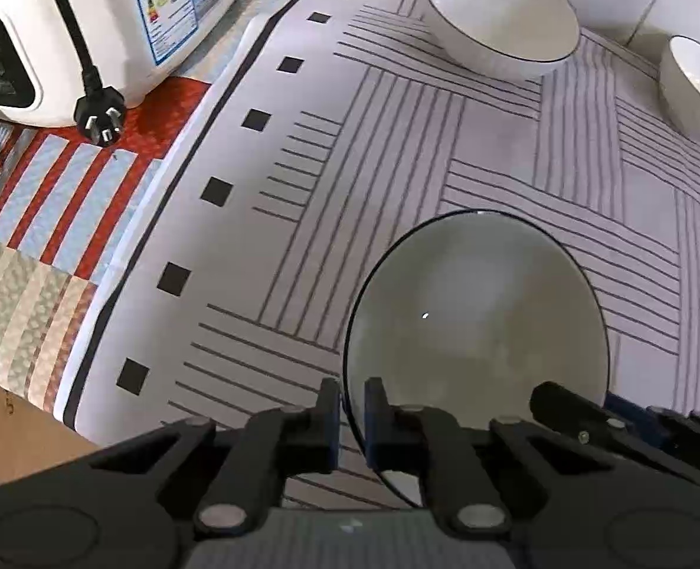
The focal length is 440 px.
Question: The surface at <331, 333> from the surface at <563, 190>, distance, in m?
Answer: The distance is about 0.179 m.

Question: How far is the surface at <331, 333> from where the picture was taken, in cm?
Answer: I'd say 22.3 cm.

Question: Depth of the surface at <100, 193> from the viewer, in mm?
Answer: Looks like 249 mm.

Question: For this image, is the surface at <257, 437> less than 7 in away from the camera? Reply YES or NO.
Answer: YES

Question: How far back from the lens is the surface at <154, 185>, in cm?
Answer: Maybe 25.0 cm.

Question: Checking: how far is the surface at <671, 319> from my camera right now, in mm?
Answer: Roughly 234 mm.

